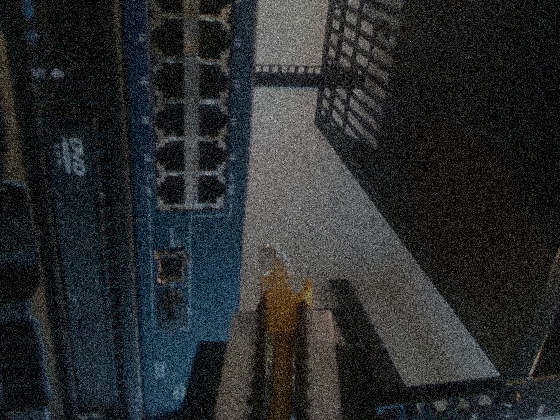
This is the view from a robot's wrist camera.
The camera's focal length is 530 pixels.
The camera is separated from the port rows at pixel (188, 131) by 0.198 meters.
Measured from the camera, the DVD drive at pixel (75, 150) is 0.179 meters away.
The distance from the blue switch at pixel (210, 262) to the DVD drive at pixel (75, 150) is 0.076 meters.
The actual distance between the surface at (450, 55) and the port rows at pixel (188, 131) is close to 0.226 meters.
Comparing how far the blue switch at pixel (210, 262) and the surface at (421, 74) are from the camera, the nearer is the blue switch at pixel (210, 262).
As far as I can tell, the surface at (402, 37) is 0.427 meters from the camera.
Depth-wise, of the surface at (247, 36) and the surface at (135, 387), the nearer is the surface at (247, 36).
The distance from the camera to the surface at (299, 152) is 2.796 meters.
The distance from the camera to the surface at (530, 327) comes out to 0.286 meters.
